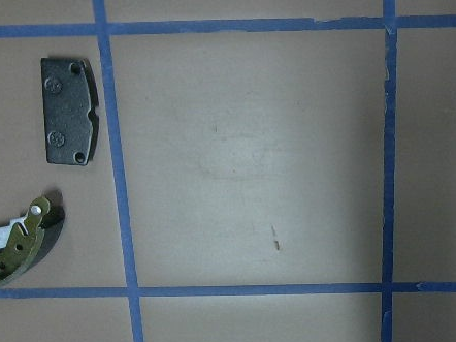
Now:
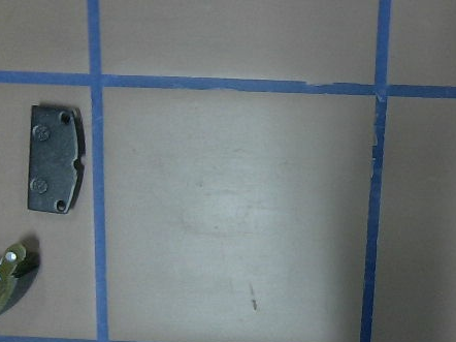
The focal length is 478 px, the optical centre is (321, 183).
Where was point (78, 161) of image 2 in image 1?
[93, 112]
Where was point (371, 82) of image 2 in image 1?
[380, 14]
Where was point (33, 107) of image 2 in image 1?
[42, 60]
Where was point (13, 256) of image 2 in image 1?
[38, 209]
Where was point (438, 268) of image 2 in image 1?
[455, 199]
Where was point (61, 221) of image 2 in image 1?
[81, 173]
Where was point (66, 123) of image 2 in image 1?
[77, 74]
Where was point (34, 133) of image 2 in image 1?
[46, 86]
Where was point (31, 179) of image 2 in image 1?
[48, 132]
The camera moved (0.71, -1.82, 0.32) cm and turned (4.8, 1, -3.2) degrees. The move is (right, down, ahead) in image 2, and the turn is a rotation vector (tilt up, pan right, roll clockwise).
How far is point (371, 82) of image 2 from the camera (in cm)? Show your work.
Match in image 1: (380, 14)
Lens distortion: small
With the camera's turn undone = (380, 14) rotated by (-4.8, -1, 3.2) degrees = (378, 61)
Parallax in y = 61 − 82 = -21 px
Pixels from centre = 61 − 183 = -122 px
Depth = (focal length × move down − pixels from centre × move ahead) / parallax = (478 × (-1.82) − (-122) × 0.32) / (-21) = (-869.96 − (-39.04)) / (-21) = -830.92 / (-21) = 39.6 cm
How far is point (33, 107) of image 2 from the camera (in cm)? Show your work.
Match in image 1: (42, 60)
Lens distortion: small
With the camera's turn undone = (42, 60) rotated by (-4.8, -1, 3.2) degrees = (42, 86)
Parallax in y = 86 − 107 = -21 px
Pixels from centre = 86 − 183 = -97 px
Depth = (focal length × move down − pixels from centre × move ahead) / parallax = (478 × (-1.82) − (-97) × 0.32) / (-21) = (-869.96 − (-31.04)) / (-21) = -838.92 / (-21) = 39.9 cm
